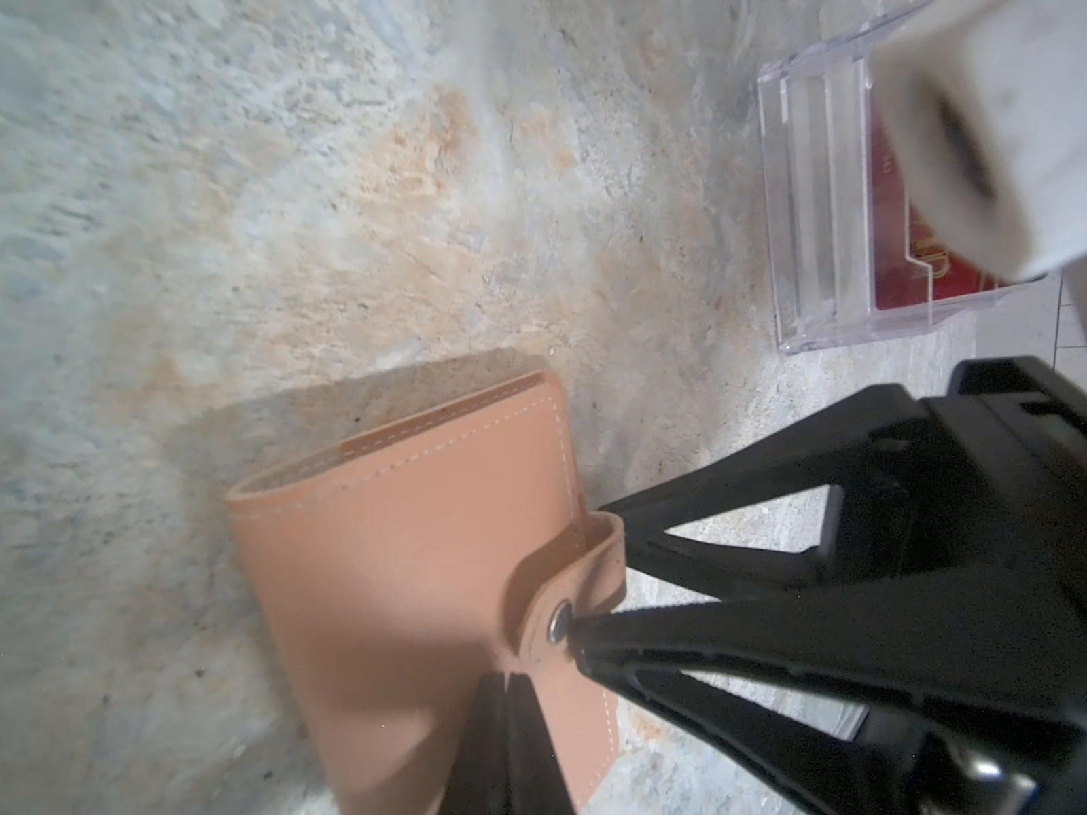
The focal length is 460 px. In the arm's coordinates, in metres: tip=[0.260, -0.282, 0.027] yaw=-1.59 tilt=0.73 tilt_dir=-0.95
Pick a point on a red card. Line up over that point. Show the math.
Red card: pixel (893, 283)
Spot straight below the gripper: (479, 674)
Offset right in the image: about 0.178 m
Offset up in the image: about 0.097 m
Image right, in the arm's axes = (cos(yaw), sin(yaw)) = (cos(-1.59), sin(-1.59)) = (-0.019, -1.000)
Image up, in the arm's axes = (-sin(yaw), cos(yaw)) = (1.000, -0.019)
Move = offset right * image right + offset up * image up = 0.178 * (-0.019, -1.000) + 0.097 * (1.000, -0.019) = (0.094, -0.180) m
Goal = tip + move = (0.260, -0.282) + (0.094, -0.180) = (0.354, -0.462) m
Length of the move = sqrt(0.094^2 + (-0.180)^2) = 0.203 m
Lined up to begin with (within 0.02 m)? 0.203 >= 0.02, so no
